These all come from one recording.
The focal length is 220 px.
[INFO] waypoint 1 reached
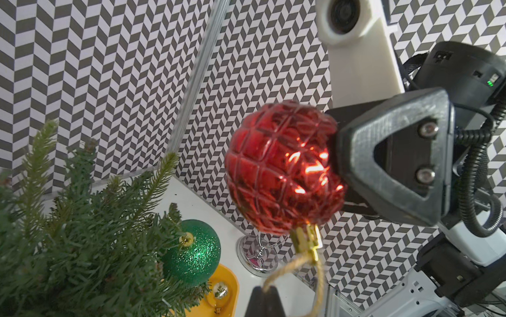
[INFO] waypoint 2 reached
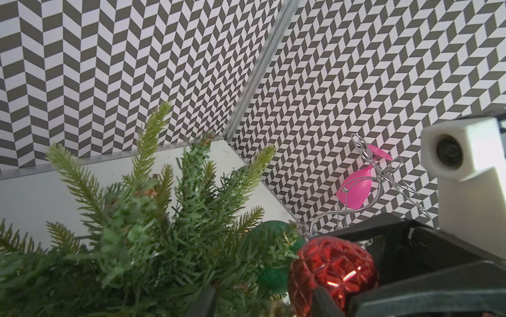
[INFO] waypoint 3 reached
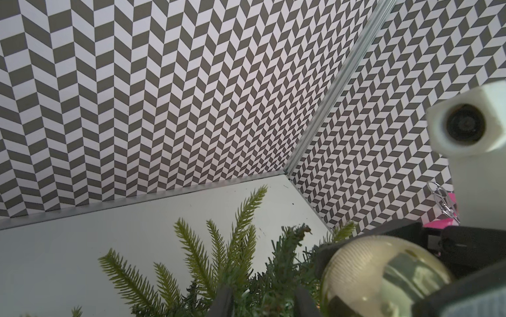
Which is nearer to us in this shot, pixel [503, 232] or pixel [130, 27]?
pixel [503, 232]
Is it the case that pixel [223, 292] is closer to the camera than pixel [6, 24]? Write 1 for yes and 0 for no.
1
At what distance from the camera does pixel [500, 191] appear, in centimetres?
12
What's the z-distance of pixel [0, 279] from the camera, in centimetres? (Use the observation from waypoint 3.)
36
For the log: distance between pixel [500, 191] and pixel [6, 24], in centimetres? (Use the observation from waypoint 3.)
50
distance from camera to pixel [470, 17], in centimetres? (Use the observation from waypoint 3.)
51
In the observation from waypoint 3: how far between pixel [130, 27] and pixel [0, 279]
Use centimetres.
45
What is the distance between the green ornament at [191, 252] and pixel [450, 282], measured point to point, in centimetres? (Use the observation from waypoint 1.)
42
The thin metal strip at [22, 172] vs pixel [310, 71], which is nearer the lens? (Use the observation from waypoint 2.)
thin metal strip at [22, 172]
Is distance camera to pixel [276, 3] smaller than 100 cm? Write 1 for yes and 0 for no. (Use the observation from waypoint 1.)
1
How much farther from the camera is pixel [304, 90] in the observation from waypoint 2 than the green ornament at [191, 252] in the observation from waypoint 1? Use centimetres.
54
